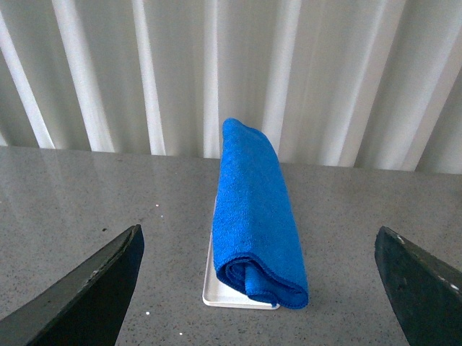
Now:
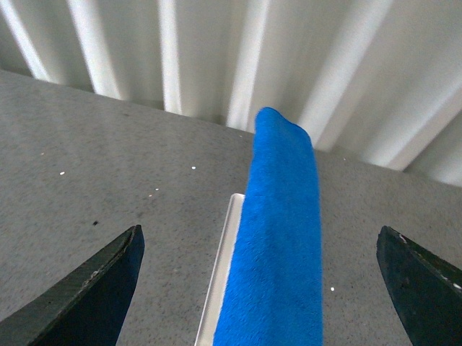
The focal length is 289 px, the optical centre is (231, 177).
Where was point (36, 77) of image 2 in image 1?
[42, 146]
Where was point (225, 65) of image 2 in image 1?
[195, 109]
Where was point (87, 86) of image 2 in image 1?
[85, 148]
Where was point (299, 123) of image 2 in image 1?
hidden
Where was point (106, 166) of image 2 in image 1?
[108, 193]
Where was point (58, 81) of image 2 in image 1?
[60, 146]
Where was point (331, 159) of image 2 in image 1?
[293, 167]
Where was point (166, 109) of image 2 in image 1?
[153, 153]
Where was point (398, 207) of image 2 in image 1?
[354, 189]
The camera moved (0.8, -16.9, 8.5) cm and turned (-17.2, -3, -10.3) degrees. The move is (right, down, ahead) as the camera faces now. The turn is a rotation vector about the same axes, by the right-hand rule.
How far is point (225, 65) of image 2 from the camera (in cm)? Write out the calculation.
Match in image 1: (195, 109)
Lens distortion: small
Without the rotation = (195, 109) rotated by (17.2, 3, 10.3) degrees = (229, 3)
Shift in y = 3 - 65 = -62 px
Pixels from centre = 3 - 177 = -174 px
Depth = (focal length * move down - pixels from centre * move ahead) / shift = (289 * (-16.9) - (-174) * 8.5) / (-62) = (-4884.1 - (-1479)) / (-62) = -3405.1 / (-62) = 54.9 cm
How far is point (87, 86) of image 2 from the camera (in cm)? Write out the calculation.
Match in image 1: (85, 148)
Lens distortion: small
Without the rotation = (85, 148) rotated by (17.2, 3, 10.3) degrees = (107, 30)
Shift in y = 30 - 86 = -56 px
Pixels from centre = 30 - 177 = -147 px
Depth = (focal length * move down - pixels from centre * move ahead) / shift = (289 * (-16.9) - (-147) * 8.5) / (-56) = (-4884.1 - (-1249.5)) / (-56) = -3634.6 / (-56) = 64.9 cm
